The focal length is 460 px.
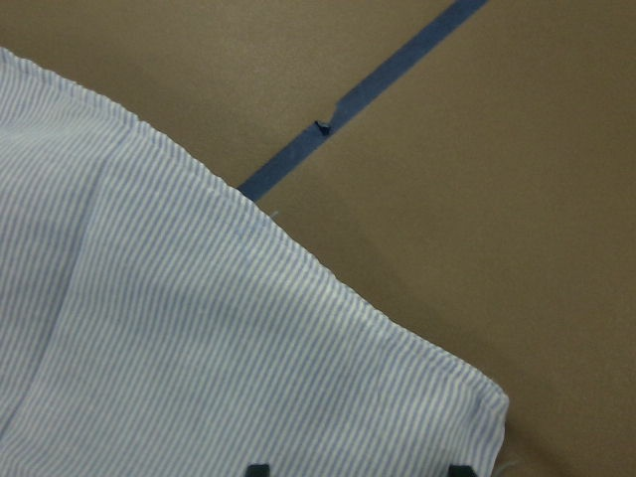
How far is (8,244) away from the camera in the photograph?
16.2 cm

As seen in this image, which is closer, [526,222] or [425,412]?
[425,412]

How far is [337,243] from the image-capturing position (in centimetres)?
17.6

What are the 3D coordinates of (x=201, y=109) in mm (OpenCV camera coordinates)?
(-50, -54, 196)

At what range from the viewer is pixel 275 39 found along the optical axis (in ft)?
0.661

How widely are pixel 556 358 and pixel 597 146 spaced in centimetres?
8.3

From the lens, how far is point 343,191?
181 millimetres

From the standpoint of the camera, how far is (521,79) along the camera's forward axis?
0.187 m

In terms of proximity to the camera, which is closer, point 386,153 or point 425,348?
point 425,348

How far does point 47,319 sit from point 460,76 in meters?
0.186

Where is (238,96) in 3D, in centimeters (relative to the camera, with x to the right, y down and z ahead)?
(-3.4, -5.9, 19.5)

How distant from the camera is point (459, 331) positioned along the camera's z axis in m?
0.165

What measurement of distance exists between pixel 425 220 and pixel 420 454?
0.267 feet

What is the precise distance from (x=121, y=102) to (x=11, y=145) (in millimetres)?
49

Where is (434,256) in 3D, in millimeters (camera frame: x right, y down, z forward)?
(43, 7, 172)

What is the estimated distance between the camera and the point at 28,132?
17.5 centimetres

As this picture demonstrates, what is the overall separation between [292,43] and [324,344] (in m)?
0.130

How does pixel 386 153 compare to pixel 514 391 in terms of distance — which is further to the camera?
pixel 386 153

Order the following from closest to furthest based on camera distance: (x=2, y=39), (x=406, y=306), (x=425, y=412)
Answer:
(x=425, y=412) < (x=406, y=306) < (x=2, y=39)

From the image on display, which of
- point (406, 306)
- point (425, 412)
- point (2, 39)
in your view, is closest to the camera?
point (425, 412)

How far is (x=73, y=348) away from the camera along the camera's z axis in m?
0.165

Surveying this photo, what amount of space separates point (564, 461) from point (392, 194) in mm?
109

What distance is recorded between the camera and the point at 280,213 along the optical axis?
7.13 inches
